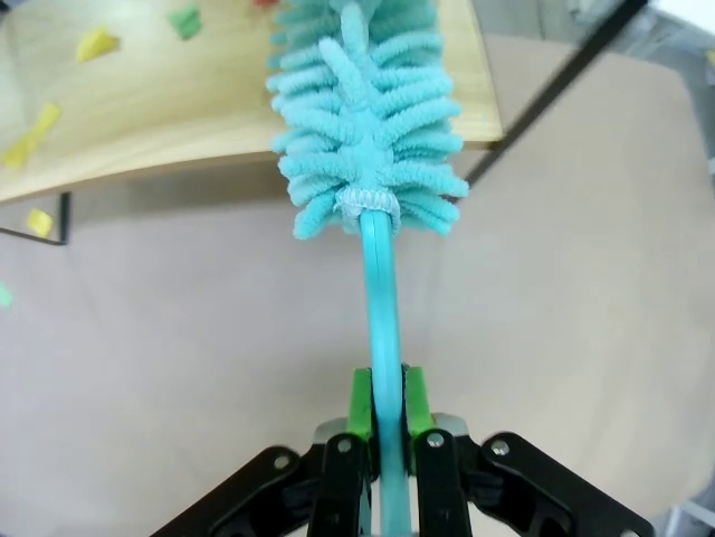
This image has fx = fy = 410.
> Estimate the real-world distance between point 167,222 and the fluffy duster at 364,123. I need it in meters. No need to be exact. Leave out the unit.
0.30
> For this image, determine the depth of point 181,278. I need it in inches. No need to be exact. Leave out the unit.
14
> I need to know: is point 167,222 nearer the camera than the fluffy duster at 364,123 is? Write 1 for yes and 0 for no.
0
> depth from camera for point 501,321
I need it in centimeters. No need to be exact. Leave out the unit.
37
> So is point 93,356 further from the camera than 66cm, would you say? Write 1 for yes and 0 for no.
0
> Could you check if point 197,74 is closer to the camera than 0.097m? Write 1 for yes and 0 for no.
0
